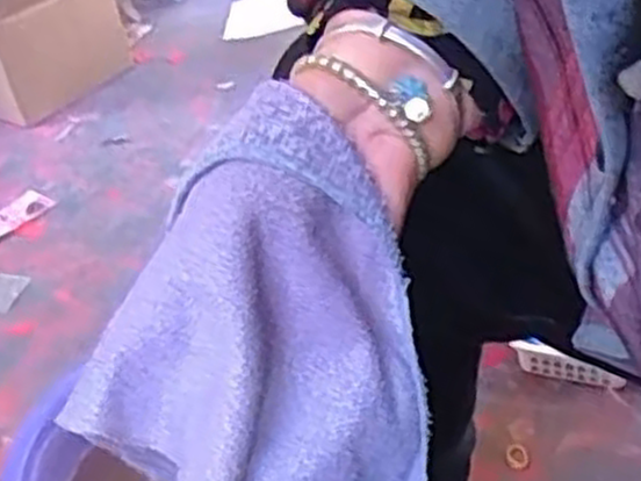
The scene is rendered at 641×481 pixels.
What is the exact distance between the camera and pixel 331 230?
33.0cm

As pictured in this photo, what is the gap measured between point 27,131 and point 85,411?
1184 millimetres

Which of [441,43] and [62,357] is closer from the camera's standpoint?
[441,43]

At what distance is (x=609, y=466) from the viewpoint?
785mm

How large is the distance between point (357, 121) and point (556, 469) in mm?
552

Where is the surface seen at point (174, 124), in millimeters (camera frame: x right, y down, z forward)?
(-212, -169, 1395)

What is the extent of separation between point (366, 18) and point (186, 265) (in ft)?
0.365

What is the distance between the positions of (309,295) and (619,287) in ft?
0.370

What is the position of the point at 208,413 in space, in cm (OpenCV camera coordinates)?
(-3.6, 5.7, 30.6)

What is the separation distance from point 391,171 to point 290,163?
0.139ft

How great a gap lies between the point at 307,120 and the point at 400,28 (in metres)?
0.051

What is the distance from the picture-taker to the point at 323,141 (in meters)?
0.318

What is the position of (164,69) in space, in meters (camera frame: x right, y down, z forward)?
(-0.253, -0.279, 1.554)

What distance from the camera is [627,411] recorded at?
82.4cm

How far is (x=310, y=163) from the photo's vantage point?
1.031 ft

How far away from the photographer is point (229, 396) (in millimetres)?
302

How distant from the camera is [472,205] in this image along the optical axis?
1.523 feet

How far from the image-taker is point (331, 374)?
0.331 m

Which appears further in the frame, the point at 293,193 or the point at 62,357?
the point at 62,357

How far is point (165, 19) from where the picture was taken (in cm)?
174.4
